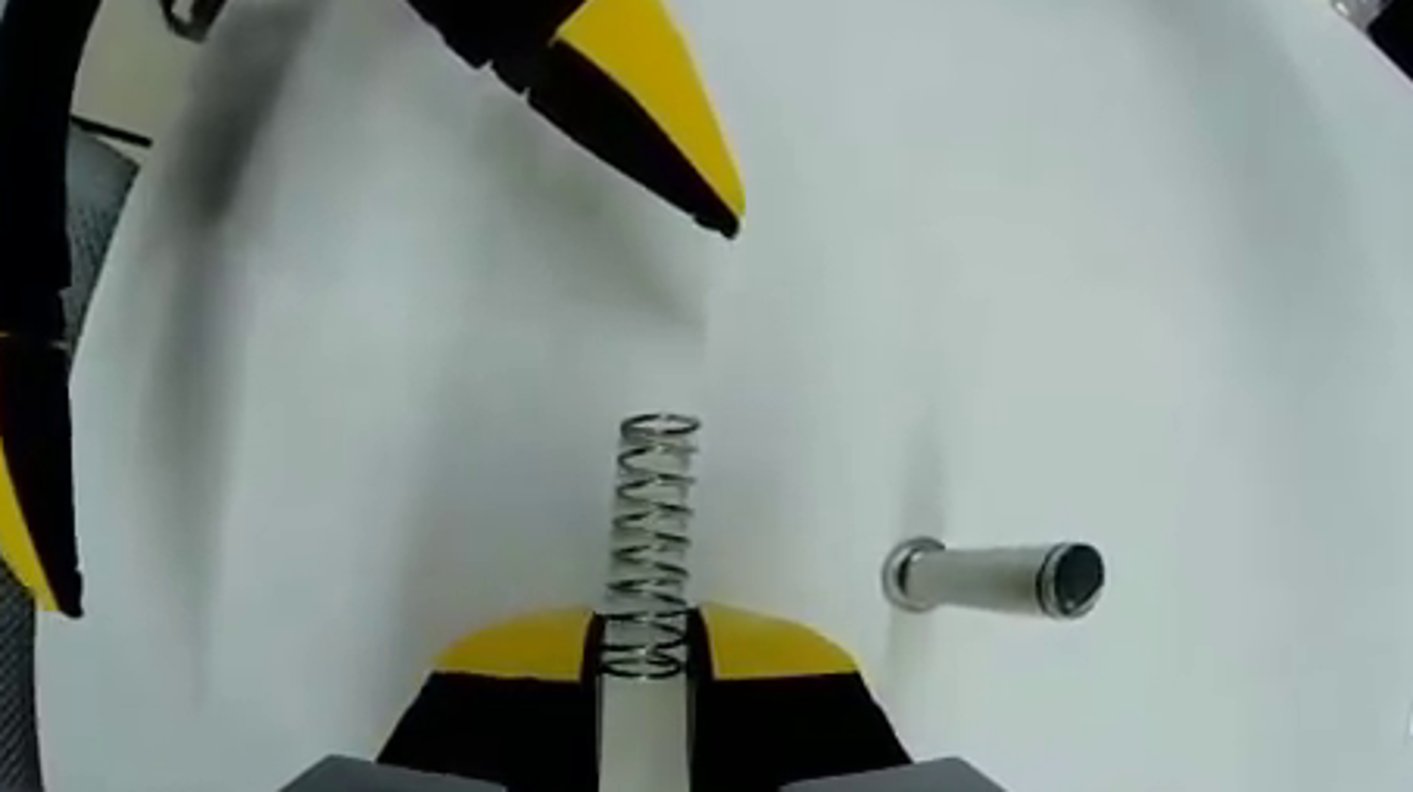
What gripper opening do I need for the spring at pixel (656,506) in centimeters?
1.5 centimeters
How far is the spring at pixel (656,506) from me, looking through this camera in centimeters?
12.5 centimeters
